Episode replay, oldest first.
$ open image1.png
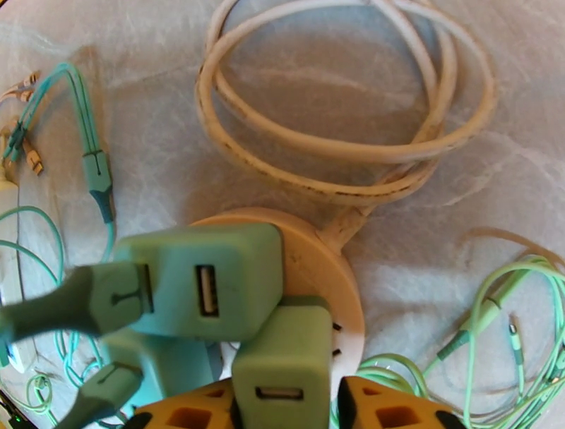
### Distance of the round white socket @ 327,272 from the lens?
Along the camera's viewing axis, the round white socket @ 327,272 is 106 mm out.

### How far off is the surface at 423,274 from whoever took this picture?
The distance between the camera and the surface at 423,274 comes out to 131 mm.

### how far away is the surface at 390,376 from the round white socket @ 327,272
The segment joining the round white socket @ 327,272 and the surface at 390,376 has a length of 80 mm.

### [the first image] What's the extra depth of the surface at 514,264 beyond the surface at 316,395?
Taking the surface at 316,395 as the reference, the surface at 514,264 is farther away by 55 mm.

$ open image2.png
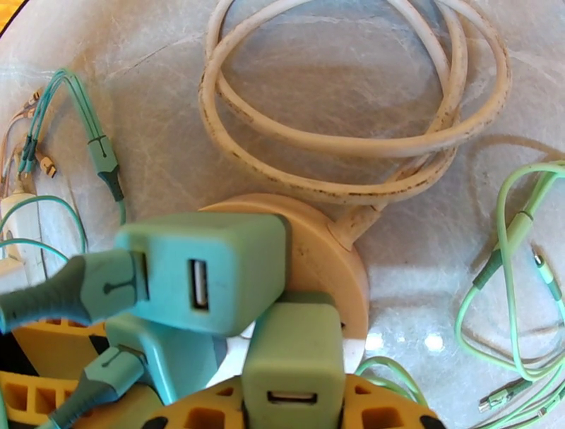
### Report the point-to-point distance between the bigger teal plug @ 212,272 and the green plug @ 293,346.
Taking depth into account, the bigger teal plug @ 212,272 and the green plug @ 293,346 are 29 mm apart.

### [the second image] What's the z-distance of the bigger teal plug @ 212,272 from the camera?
As far as I can tell, the bigger teal plug @ 212,272 is 63 mm from the camera.

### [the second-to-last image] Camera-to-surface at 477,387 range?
The surface at 477,387 lies at roughly 136 mm from the camera.

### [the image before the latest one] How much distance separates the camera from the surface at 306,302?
The estimated depth of the surface at 306,302 from the camera is 102 mm.

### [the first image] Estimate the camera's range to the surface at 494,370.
Seen from the camera, the surface at 494,370 lies at a depth of 133 mm.

